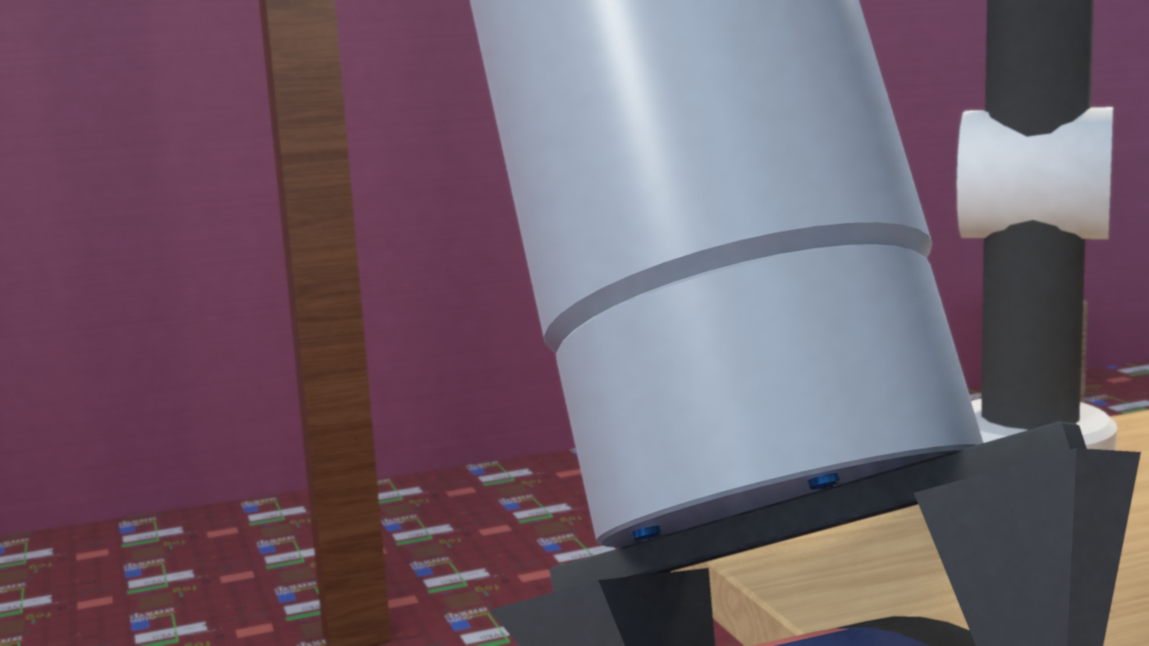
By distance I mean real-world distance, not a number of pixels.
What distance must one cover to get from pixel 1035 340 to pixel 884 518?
11.9 cm

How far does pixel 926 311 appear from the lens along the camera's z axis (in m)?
0.226

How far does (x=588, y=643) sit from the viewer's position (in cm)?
24.2

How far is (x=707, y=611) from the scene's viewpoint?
0.867 ft

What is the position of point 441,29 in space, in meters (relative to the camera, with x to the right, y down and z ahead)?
(-0.296, -0.655, 3.030)

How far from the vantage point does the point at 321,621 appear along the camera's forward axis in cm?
235.8

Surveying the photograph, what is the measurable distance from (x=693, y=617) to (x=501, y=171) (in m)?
2.911

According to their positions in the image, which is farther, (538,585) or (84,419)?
(84,419)

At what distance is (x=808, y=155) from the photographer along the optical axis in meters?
0.221

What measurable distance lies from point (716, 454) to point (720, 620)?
0.447 metres

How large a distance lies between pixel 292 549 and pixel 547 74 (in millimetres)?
2649

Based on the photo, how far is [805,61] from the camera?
227mm

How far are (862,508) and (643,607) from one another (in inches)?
1.80

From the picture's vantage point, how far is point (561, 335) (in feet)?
0.788

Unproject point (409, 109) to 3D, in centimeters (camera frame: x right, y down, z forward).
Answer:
(-36.9, -47.9, 304.1)

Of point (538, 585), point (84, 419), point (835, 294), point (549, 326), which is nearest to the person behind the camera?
point (835, 294)

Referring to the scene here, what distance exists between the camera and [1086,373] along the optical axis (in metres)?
3.742

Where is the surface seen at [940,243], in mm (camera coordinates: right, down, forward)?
(958, -207, 3548)

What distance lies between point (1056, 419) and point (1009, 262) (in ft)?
0.281

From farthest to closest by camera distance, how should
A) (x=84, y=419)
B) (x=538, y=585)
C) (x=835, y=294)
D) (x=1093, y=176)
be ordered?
(x=84, y=419) > (x=538, y=585) > (x=1093, y=176) > (x=835, y=294)

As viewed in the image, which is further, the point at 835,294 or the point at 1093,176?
the point at 1093,176

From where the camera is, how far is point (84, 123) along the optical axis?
2832mm
